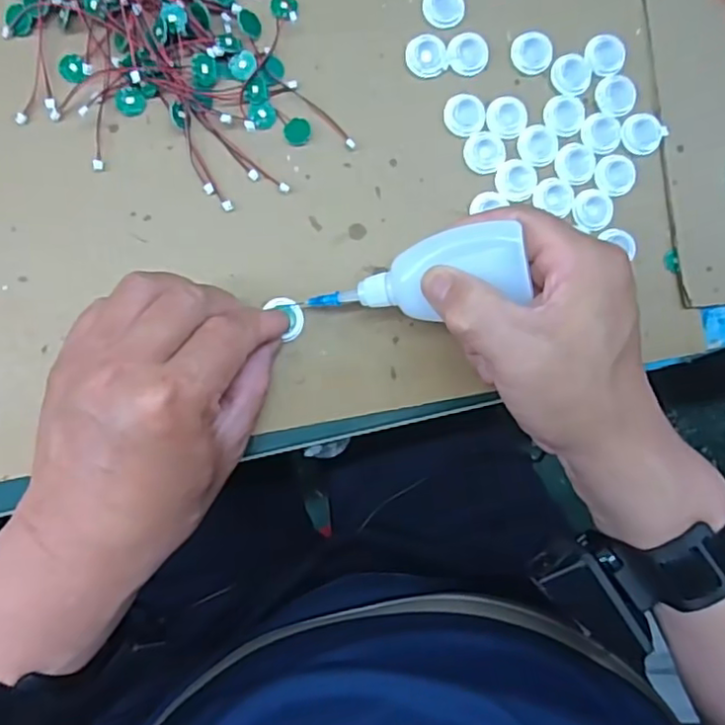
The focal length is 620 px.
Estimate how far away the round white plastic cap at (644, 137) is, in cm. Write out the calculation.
Edges: (620, 134), (668, 134)
Actual size ~ 2.6 cm
Size in pixels = 668 - 620 = 48 px
Distance from the camera = focal length * actual size / size in pixels = 620 * 2.6 / 48 = 33.6 cm
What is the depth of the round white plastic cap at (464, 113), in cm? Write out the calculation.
Edges: (463, 93), (463, 138)
Actual size ~ 2.5 cm
Size in pixels = 138 - 93 = 45 px
Distance from the camera = focal length * actual size / size in pixels = 620 * 2.5 / 45 = 34.4 cm
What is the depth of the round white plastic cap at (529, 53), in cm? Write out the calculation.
Edges: (531, 31), (531, 75)
Actual size ~ 2.5 cm
Size in pixels = 75 - 31 = 44 px
Distance from the camera = focal length * actual size / size in pixels = 620 * 2.5 / 44 = 35.2 cm
